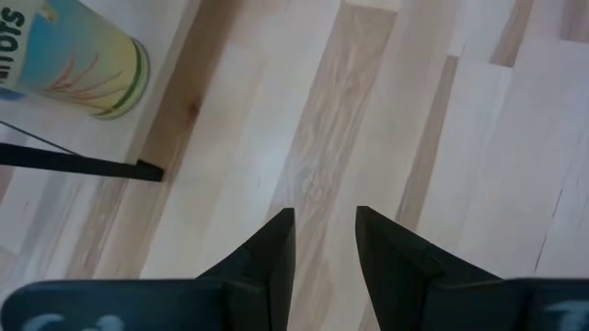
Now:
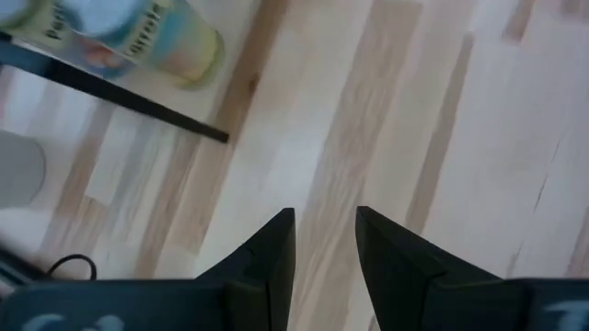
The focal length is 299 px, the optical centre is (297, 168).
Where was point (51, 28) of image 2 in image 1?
out of view
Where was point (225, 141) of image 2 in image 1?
[160, 179]
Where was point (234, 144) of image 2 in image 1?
[170, 182]
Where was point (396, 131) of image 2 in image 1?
[365, 172]
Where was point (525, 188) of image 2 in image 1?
[522, 249]
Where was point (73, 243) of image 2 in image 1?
out of view
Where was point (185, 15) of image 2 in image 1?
[76, 25]
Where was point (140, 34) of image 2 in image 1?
out of view
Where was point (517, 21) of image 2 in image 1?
[509, 40]
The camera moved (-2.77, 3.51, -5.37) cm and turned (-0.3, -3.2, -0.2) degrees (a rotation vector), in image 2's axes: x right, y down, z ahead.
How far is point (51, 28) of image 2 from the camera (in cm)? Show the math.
Match in image 1: out of view, so can't triangulate
Estimated depth ~ 23.2 cm
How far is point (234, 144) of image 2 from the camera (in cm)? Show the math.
Match in image 1: (170, 182)
Lens distortion: small
Corrected for the turn = (170, 182) rotated by (0.3, 3.2, 0.2) degrees = (189, 180)
Parallax in x = 189 - 234 = -45 px
Pixels from centre = 189 - 297 = -108 px
Depth = (focal length * move right - pixels from centre * move ahead) / parallax = (299 * (-2.77) - (-108) * (-5.37)) / (-45) = (-828.23 - 579.96) / (-45) = -1408.19 / (-45) = 31.3 cm
